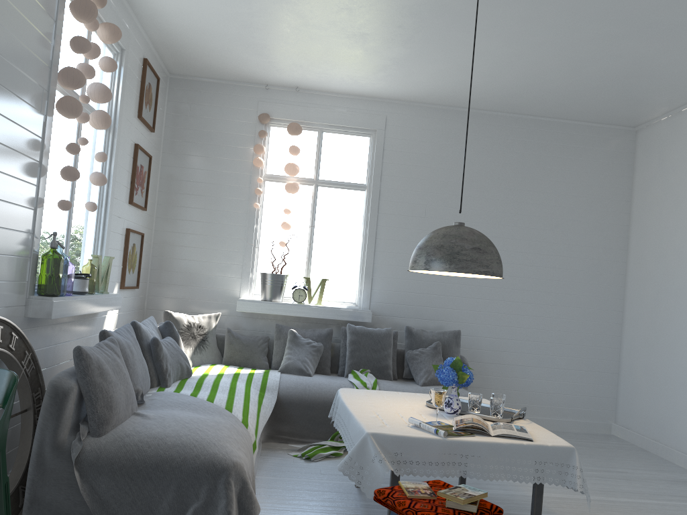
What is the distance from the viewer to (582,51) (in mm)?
5185

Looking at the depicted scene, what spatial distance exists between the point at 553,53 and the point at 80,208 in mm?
4205

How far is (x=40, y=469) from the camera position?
123 inches

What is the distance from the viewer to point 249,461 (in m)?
3.53

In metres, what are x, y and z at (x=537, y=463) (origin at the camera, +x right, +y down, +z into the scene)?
(1.01, 1.02, 3.10)

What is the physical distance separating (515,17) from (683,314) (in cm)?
347

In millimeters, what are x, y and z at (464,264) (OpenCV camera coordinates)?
(703, -22, 3454)

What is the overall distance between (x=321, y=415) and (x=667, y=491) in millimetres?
2968

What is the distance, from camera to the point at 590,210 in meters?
7.12

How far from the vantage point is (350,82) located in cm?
646

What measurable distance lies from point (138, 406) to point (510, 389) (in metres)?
4.51

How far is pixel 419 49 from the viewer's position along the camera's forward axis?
5437 millimetres

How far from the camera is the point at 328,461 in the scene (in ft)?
16.2

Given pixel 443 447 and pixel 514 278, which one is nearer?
pixel 443 447

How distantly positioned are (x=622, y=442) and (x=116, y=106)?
246 inches

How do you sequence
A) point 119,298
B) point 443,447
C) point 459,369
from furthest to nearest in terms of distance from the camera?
point 119,298
point 459,369
point 443,447

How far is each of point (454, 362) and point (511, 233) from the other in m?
3.72

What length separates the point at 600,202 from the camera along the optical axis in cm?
713

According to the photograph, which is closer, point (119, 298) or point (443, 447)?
point (443, 447)

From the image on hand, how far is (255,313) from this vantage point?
6756 mm

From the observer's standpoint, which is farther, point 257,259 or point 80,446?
point 257,259

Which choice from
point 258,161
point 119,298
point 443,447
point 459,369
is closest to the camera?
point 443,447

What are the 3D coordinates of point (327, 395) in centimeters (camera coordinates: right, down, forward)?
(-15, 117, 548)
